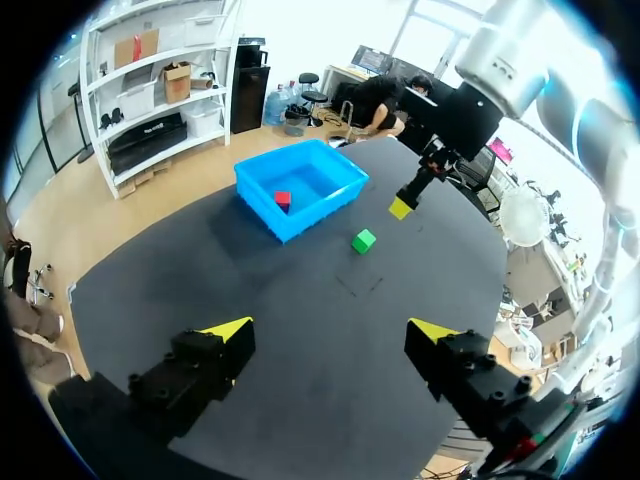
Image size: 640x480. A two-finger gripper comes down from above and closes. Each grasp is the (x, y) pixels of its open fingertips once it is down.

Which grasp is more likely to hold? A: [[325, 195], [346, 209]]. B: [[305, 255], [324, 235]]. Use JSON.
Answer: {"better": "A", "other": "misses"}

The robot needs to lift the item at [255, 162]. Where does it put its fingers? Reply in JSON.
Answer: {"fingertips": [[319, 196], [344, 213]]}

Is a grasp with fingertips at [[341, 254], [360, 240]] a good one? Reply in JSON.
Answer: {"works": false, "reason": "finger_hits_object"}

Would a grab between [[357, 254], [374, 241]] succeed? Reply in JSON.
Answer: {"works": true}

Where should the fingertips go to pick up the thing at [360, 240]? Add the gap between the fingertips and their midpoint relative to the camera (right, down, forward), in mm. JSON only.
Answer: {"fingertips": [[352, 235], [372, 253]], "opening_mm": 51, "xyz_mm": [63, -1, 402]}

